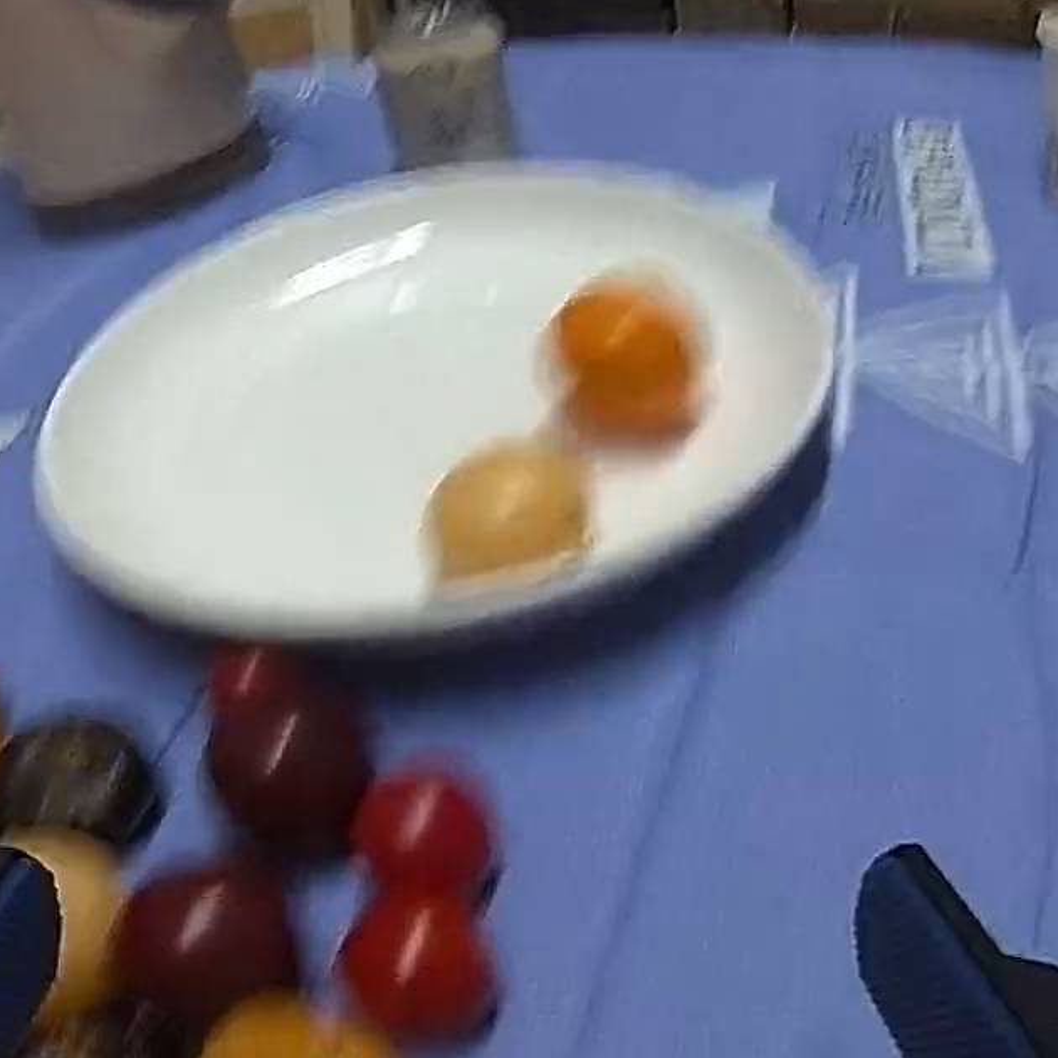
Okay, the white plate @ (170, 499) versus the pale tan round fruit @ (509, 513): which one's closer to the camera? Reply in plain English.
Checking the white plate @ (170, 499) against the pale tan round fruit @ (509, 513), the one with less depth is the pale tan round fruit.
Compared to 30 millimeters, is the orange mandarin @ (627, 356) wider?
yes
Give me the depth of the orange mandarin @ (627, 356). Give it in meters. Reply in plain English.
The orange mandarin @ (627, 356) lies at roughly 0.292 meters from the camera.
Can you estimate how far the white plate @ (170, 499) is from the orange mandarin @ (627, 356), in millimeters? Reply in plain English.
The Euclidean distance from the orange mandarin @ (627, 356) to the white plate @ (170, 499) measures 153 millimeters.
